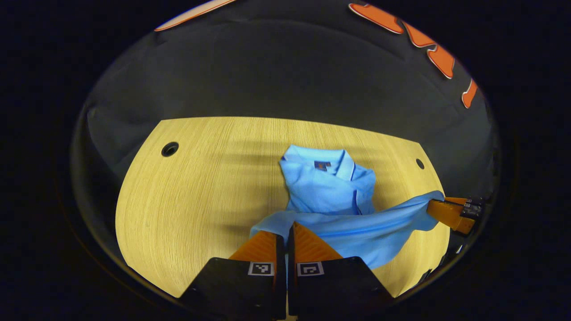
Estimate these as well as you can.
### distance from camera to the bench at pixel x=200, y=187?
It's about 259 millimetres away.

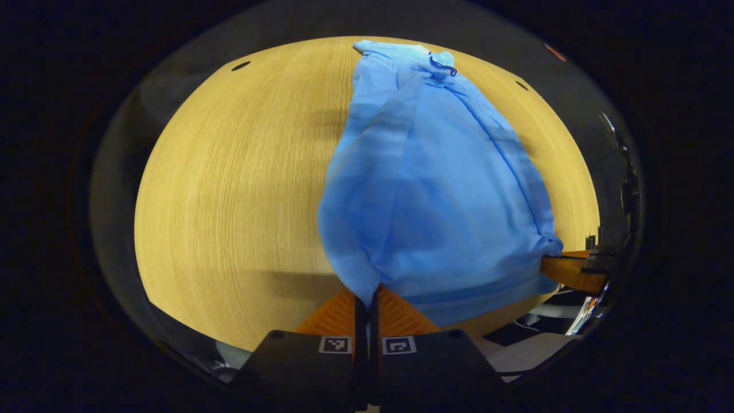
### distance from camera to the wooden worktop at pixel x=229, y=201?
It's about 147 millimetres away.

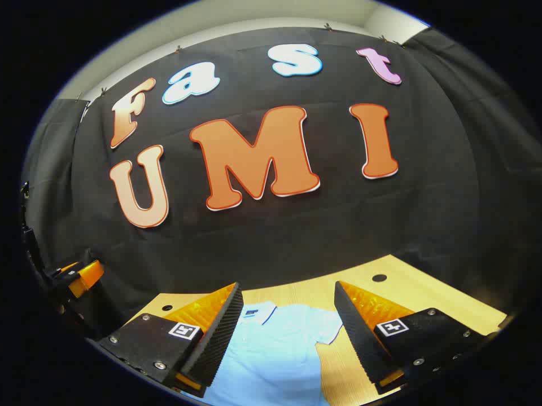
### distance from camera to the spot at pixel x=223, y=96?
It's about 466 millimetres away.

